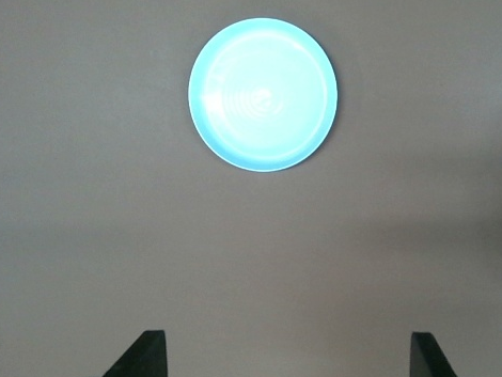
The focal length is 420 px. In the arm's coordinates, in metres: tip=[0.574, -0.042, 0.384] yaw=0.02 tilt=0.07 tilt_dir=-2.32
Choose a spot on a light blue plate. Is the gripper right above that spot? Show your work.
Light blue plate: pixel (262, 92)
Where the gripper would land: (320, 206)
Offset right in the picture ≈ -0.070 m
Offset up in the picture ≈ 0.147 m
Picture right, in the arm's axes = (cos(yaw), sin(yaw)) = (cos(0.02), sin(0.02)) = (1.000, 0.020)
Picture up, in the arm's axes = (-sin(yaw), cos(yaw)) = (-0.020, 1.000)
Move = offset right × picture right + offset up × picture up = -0.070 × (1.000, 0.020) + 0.147 × (-0.020, 1.000) = (-0.073, 0.146) m
Target = tip + move = (0.574, -0.042) + (-0.073, 0.146) = (0.501, 0.104) m
Length of the move = √((-0.073)² + 0.146²) = 0.163 m
Lined up (within 0.02 m)? 0.163 ≥ 0.02, so no
